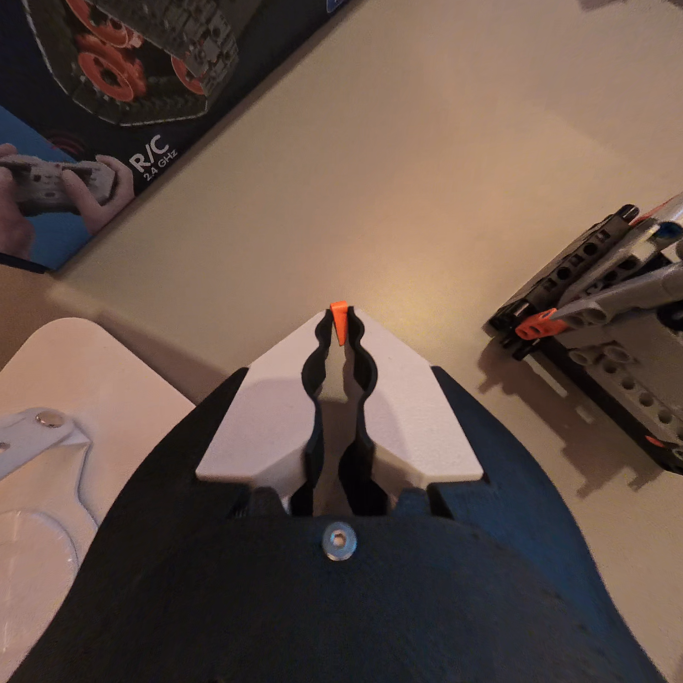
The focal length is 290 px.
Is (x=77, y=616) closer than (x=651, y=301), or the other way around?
(x=77, y=616)

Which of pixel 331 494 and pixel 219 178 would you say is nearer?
pixel 331 494

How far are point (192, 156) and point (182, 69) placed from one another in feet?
0.135

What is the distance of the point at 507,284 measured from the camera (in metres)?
0.151

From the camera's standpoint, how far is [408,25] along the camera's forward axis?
0.560 ft

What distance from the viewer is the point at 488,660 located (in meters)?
0.038

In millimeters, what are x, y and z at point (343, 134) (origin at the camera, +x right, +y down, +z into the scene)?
(1, -120, 166)

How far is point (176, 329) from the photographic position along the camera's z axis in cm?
15.9

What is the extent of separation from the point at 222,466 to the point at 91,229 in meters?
0.176

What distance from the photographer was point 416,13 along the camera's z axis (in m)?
0.171

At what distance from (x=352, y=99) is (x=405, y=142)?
0.042 m

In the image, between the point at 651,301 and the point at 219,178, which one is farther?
the point at 219,178

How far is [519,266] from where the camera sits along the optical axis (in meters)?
0.151

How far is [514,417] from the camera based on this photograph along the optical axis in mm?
143

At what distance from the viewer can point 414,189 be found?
0.160 meters

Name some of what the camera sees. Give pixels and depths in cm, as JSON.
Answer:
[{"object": "matte beige tabletop", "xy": [406, 166], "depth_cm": 16.1}]

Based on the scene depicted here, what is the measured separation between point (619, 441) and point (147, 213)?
0.916 feet

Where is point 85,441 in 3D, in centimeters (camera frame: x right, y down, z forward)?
(-12.9, 5.0, 14.5)
